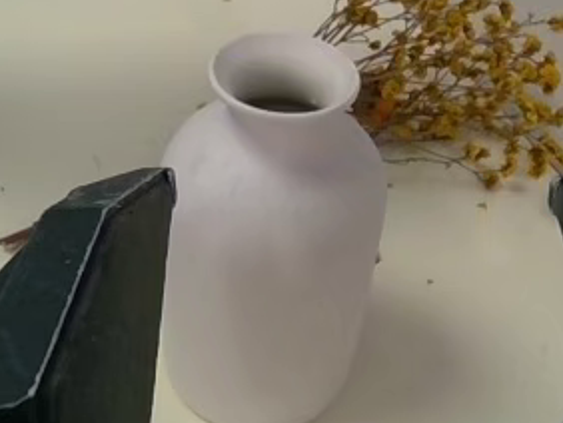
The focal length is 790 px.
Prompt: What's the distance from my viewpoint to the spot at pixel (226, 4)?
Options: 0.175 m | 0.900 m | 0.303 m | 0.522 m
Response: 0.522 m

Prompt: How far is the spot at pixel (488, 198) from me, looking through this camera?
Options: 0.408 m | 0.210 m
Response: 0.408 m

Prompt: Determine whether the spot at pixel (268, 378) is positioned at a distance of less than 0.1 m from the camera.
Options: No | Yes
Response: No

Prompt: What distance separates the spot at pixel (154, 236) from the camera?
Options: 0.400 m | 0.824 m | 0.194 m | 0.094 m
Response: 0.094 m

